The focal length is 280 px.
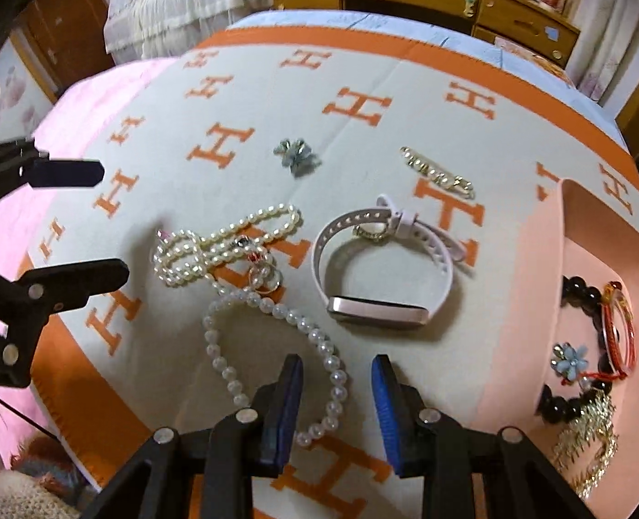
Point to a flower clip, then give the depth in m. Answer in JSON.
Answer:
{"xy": [297, 155], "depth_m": 0.168}

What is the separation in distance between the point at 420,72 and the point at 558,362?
271 millimetres

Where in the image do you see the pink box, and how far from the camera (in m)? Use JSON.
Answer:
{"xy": [542, 258], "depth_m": 0.103}

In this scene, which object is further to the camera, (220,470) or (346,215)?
(346,215)

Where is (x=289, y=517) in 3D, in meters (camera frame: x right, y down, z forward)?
(-0.018, 0.127, 0.095)

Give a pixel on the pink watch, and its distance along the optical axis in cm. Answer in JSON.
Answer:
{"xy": [382, 272], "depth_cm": 14.2}

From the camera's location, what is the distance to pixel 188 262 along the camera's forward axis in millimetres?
158

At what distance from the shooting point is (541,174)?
0.159 meters

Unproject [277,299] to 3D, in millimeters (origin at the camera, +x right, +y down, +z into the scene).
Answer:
(-22, 20, 142)

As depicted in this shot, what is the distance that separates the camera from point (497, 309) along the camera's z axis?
0.126 metres

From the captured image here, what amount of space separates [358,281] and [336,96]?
16.4 centimetres

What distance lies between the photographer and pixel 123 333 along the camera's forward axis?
0.477ft

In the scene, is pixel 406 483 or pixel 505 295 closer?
pixel 406 483

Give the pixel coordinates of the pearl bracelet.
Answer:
[281,341]

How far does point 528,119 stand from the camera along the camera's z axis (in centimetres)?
18.7

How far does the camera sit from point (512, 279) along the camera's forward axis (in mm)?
132

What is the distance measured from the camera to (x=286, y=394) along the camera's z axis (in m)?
0.088

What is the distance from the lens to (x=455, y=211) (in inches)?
6.00

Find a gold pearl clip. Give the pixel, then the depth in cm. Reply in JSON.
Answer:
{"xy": [437, 173], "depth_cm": 16.4}

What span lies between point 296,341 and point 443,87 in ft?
0.820

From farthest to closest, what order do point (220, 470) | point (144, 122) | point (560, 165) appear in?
point (144, 122) → point (560, 165) → point (220, 470)

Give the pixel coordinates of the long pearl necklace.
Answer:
[226, 245]

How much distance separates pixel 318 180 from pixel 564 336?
0.580ft
